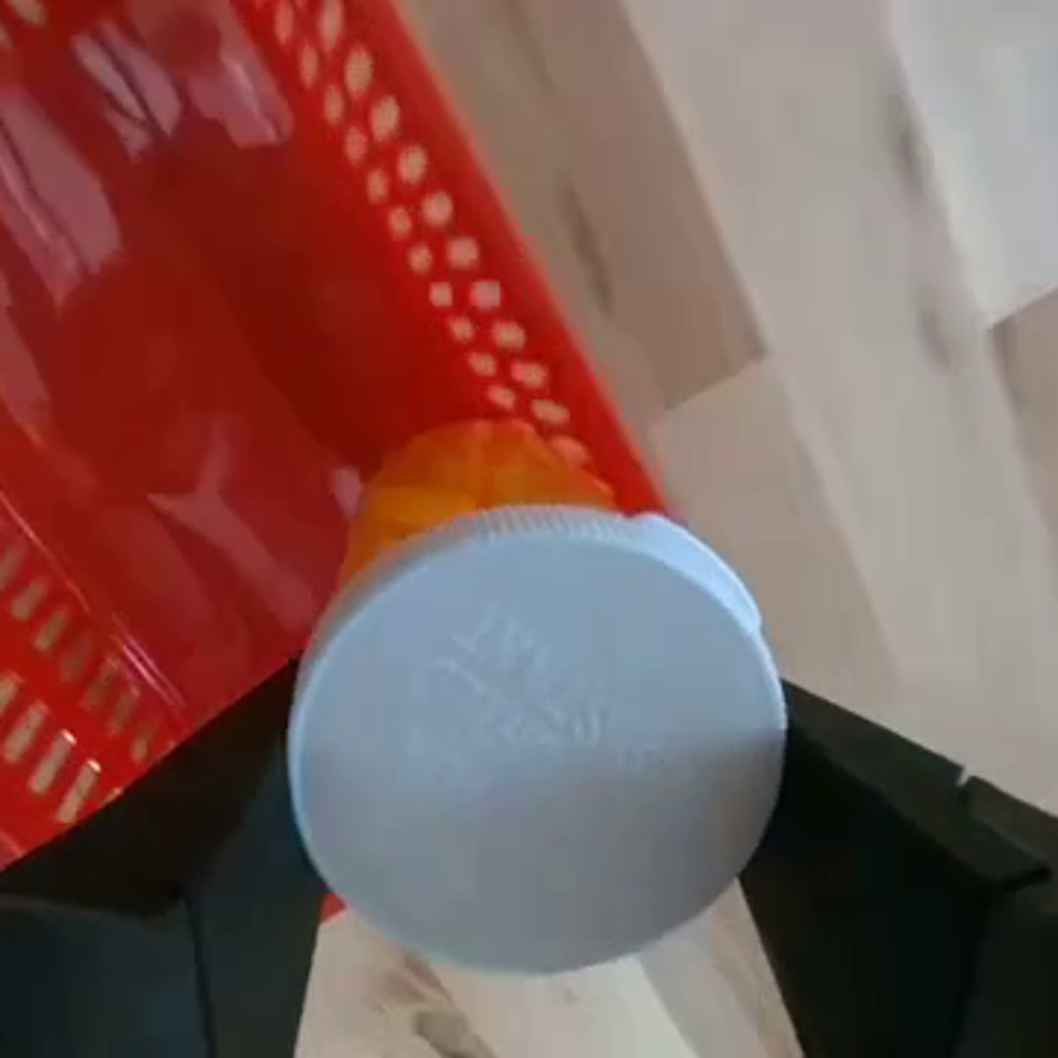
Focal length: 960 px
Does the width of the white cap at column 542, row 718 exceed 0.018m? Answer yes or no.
Yes
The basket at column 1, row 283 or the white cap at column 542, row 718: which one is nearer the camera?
The white cap
